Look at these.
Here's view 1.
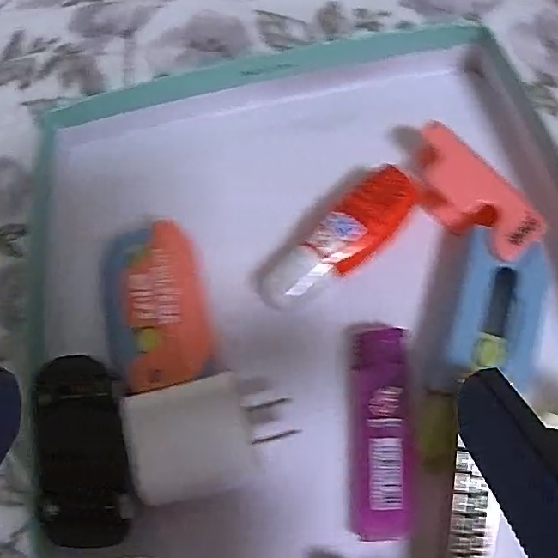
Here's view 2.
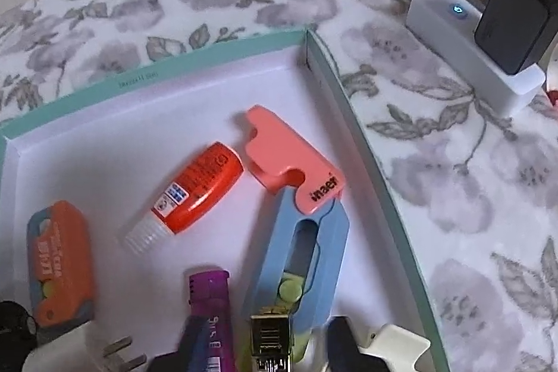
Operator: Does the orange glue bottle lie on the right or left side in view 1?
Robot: Right
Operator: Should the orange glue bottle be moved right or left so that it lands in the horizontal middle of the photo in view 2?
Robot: Right
